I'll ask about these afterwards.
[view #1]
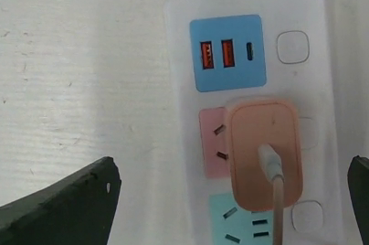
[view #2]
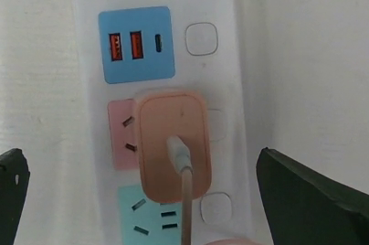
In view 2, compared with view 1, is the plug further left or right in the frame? left
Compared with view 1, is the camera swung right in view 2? yes
